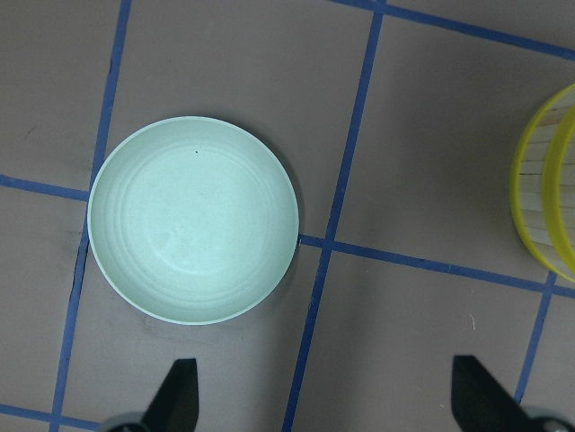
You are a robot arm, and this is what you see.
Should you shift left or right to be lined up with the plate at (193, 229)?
Left, judging by the image.
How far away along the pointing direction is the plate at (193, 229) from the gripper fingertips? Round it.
11 inches forward.
